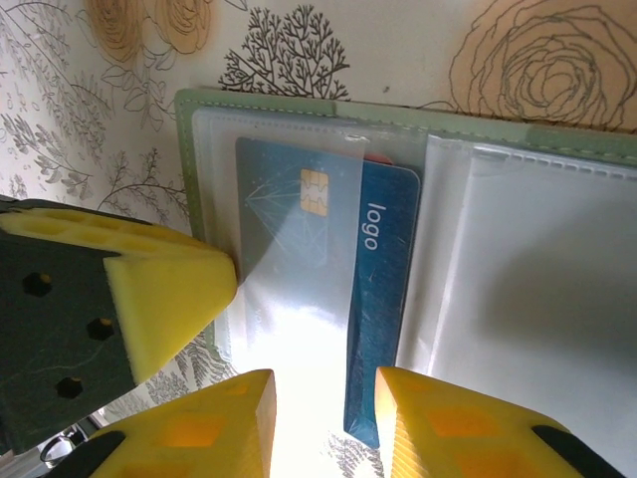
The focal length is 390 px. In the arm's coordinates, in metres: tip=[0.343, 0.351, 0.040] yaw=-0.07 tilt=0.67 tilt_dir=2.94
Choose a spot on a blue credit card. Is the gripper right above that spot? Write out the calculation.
Blue credit card: at (383, 279)
Where the gripper would land: (374, 342)
Gap right in the image ≈ 0.004 m
Gap up in the image ≈ 0.020 m
Image right, in the arm's axes = (cos(yaw), sin(yaw)) = (cos(-0.07), sin(-0.07)) = (0.998, -0.070)
Image up, in the arm's axes = (-sin(yaw), cos(yaw)) = (0.070, 0.998)
Move = gap right · image right + gap up · image up = 0.004 · (0.998, -0.070) + 0.020 · (0.070, 0.998) = (0.005, 0.020) m
Target = tip + move = (0.343, 0.351) + (0.005, 0.020) = (0.348, 0.371) m
Length of the move = √(0.005² + 0.020²) = 0.021 m
Lined up (within 0.02 m)? 0.021 ≥ 0.02, so no
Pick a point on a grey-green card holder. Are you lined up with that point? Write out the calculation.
Grey-green card holder: at (398, 117)
Where the gripper would land: (374, 342)
Gap right in the image ≈ 0.005 m
Gap up in the image ≈ 0.060 m
Image right, in the arm's axes = (cos(yaw), sin(yaw)) = (cos(-0.07), sin(-0.07)) = (0.998, -0.070)
Image up, in the arm's axes = (-sin(yaw), cos(yaw)) = (0.070, 0.998)
Move = gap right · image right + gap up · image up = 0.005 · (0.998, -0.070) + 0.060 · (0.070, 0.998) = (0.009, 0.060) m
Target = tip + move = (0.343, 0.351) + (0.009, 0.060) = (0.352, 0.411) m
Length of the move = √(0.009² + 0.060²) = 0.061 m
Lined up (within 0.02 m)? 0.061 ≥ 0.02, so no
